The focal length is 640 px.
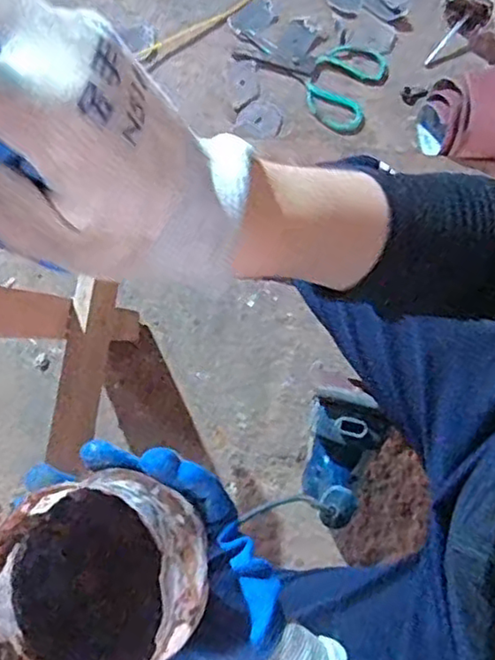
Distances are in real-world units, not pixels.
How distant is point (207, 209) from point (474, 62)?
0.898 m

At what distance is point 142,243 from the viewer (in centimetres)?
20.1

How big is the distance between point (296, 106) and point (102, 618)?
31.24 inches

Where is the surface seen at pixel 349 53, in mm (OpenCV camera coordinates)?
(153, -416, 965)

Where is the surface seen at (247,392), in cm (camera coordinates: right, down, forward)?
(-0.1, 8.4, 87.1)

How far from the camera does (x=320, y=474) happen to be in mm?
744

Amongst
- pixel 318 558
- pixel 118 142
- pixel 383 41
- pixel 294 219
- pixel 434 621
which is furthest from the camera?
pixel 383 41

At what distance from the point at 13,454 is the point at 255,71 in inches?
25.75

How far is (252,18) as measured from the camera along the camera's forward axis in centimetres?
97.4

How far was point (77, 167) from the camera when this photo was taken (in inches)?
6.85

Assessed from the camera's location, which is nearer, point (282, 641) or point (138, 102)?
point (138, 102)

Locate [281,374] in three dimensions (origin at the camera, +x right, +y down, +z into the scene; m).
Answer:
(0.045, 0.059, 0.872)

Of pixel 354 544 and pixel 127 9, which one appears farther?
pixel 127 9

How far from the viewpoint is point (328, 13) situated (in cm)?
97.4

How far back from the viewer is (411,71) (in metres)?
0.965

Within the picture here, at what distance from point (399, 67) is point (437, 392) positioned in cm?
58.7

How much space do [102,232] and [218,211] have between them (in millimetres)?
45

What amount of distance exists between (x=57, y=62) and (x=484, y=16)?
93.4 centimetres

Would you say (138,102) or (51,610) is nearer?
(138,102)

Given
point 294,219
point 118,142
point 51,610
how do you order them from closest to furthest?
point 118,142, point 294,219, point 51,610

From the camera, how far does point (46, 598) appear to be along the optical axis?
0.324m

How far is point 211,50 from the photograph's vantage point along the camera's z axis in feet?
3.207

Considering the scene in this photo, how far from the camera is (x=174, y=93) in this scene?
38.24 inches
